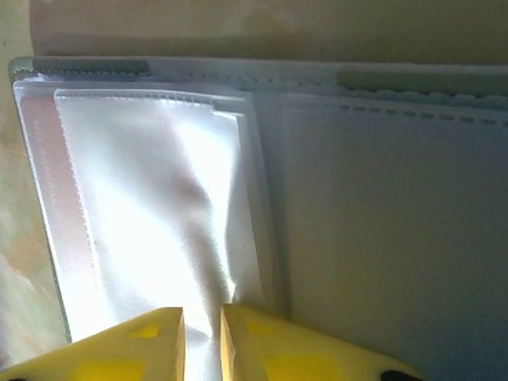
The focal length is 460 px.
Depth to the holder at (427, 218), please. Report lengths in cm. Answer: 6.0
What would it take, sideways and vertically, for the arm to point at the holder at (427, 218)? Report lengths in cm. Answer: 2.9 right, 3.9 up
